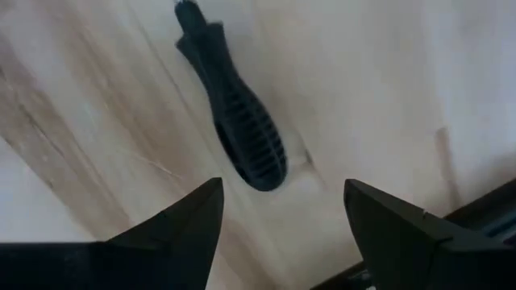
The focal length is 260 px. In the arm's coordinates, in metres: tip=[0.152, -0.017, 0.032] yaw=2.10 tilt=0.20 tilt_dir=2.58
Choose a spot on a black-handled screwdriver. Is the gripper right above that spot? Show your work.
Black-handled screwdriver: pixel (241, 132)
Spot straight below the gripper: (275, 173)
Gap right in the image ≈ -0.016 m
Gap up in the image ≈ 0.021 m
Image right, in the arm's axes = (cos(yaw), sin(yaw)) = (cos(2.10), sin(2.10)) = (-0.505, 0.863)
Image up, in the arm's axes = (-sin(yaw), cos(yaw)) = (-0.863, -0.505)
Move = gap right × image right + gap up × image up = -0.016 × (-0.505, 0.863) + 0.021 × (-0.863, -0.505) = (-0.010, -0.024) m
Goal = tip + move = (0.152, -0.017) + (-0.010, -0.024) = (0.142, -0.041) m
Length of the move = √((-0.010)² + (-0.024)²) = 0.026 m
Lined up (within 0.02 m)? 0.026 ≥ 0.02, so no
